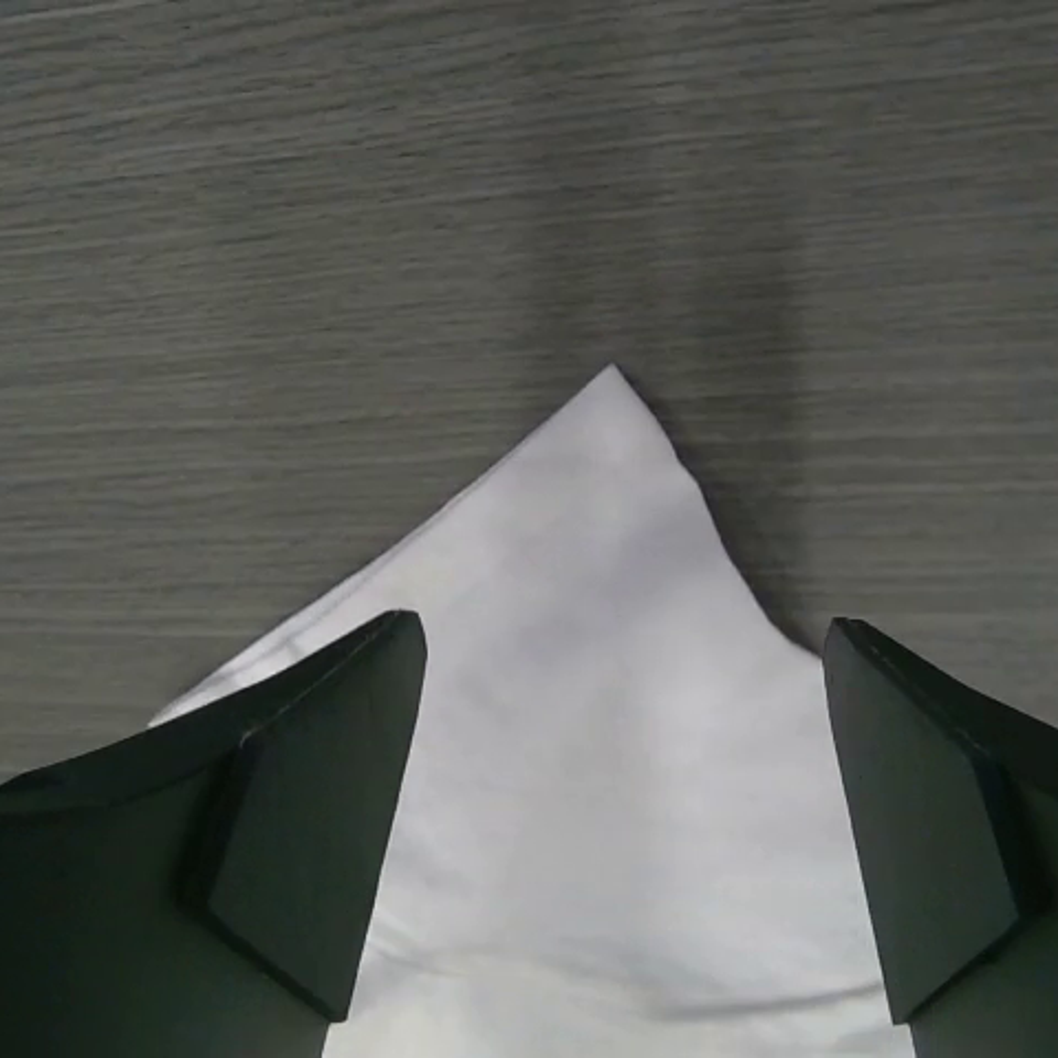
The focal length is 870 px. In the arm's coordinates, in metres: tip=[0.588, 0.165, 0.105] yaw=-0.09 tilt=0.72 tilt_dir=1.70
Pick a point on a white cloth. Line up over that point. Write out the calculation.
White cloth: at (622, 876)
Spot straight below the gripper: (677, 547)
Error right in the image ~ -0.014 m
Error up in the image ~ -0.099 m
Image right, in the arm's axes = (cos(yaw), sin(yaw)) = (cos(-0.09), sin(-0.09)) = (0.996, -0.090)
Image up, in the arm's axes = (-sin(yaw), cos(yaw)) = (0.090, 0.996)
Move = error right * image right + error up * image up = -0.014 * (0.996, -0.090) + (-0.099) * (0.090, 0.996) = (-0.023, -0.097) m
Target = tip + move = (0.588, 0.165) + (-0.023, -0.097) = (0.565, 0.068) m
Length of the move = sqrt((-0.023)**2 + (-0.097)**2) = 0.100 m
Already lined up (within 0.02 m)? 0.100 >= 0.02, so no
